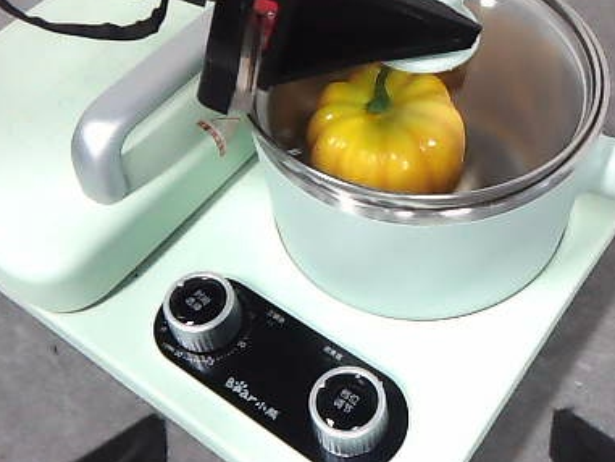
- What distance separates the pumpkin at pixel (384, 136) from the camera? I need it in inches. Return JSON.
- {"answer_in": 13.7}
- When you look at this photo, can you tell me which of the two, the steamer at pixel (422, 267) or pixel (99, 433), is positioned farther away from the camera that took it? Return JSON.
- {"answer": "pixel (99, 433)"}
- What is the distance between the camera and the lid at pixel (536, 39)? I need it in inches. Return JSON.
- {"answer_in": 13.2}
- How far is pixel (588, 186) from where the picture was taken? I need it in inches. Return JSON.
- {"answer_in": 12.5}
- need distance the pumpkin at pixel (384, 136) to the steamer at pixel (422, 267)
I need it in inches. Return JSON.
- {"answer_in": 2.9}
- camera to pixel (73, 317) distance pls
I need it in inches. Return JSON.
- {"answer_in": 14.3}
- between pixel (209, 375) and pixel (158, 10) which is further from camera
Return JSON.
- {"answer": "pixel (158, 10)"}
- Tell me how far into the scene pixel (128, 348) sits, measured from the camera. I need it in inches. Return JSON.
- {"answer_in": 13.7}
